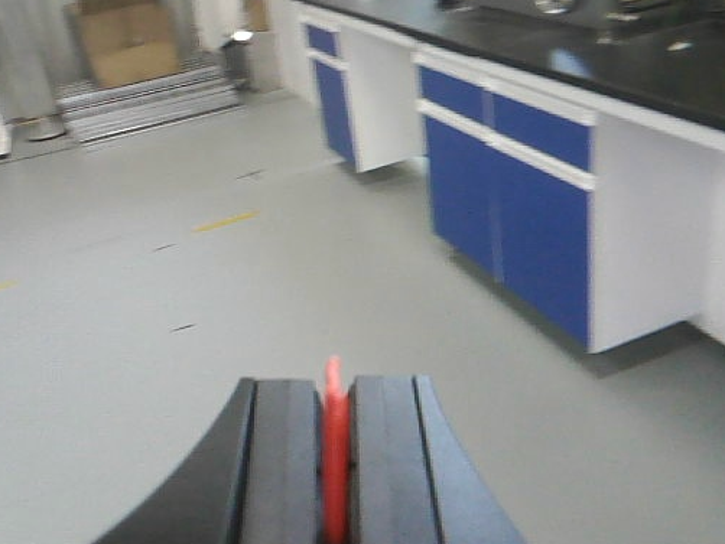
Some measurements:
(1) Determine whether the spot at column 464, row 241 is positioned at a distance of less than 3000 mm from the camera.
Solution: Yes
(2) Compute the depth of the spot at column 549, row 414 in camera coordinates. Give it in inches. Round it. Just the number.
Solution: 64
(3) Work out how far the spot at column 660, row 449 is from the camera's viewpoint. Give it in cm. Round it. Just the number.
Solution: 150
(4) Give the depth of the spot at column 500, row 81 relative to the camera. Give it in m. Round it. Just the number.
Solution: 1.63
